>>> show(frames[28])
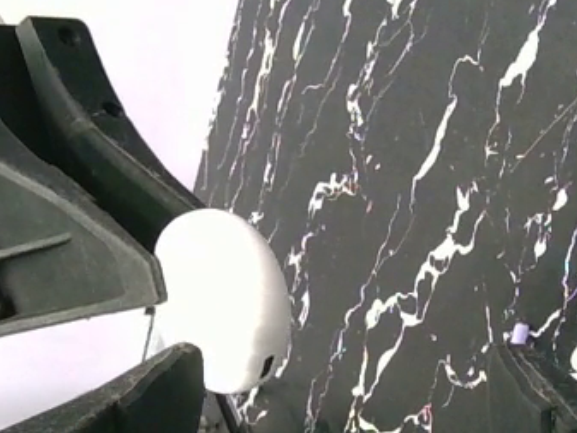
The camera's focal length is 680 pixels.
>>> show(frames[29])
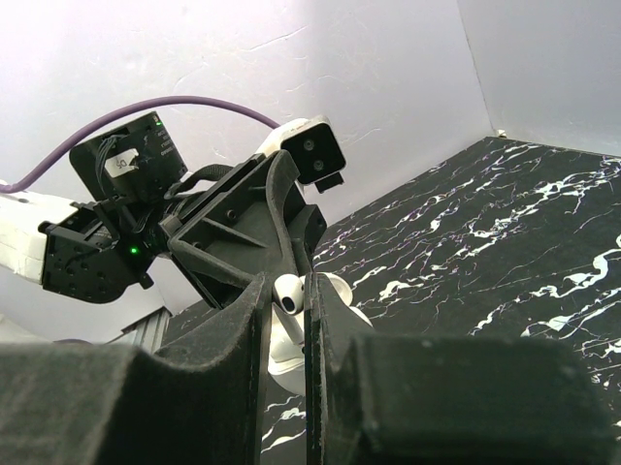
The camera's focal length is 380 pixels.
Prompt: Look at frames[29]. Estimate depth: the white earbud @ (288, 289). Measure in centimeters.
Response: 14.1

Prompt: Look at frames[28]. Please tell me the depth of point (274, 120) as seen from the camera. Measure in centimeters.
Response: 53.8

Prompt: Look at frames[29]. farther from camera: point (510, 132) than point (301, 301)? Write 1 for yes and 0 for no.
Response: 1

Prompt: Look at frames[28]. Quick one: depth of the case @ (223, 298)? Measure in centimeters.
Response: 16.9

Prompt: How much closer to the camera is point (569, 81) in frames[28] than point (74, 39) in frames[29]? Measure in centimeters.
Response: 29.4

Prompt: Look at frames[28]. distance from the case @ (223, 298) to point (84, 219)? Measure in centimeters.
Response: 5.0

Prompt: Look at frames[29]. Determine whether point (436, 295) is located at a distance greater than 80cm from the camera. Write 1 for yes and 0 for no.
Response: 0

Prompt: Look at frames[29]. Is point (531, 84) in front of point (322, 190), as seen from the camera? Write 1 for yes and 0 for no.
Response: 0

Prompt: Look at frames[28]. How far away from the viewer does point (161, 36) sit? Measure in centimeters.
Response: 66.0

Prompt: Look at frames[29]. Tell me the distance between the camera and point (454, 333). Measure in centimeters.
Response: 38.2

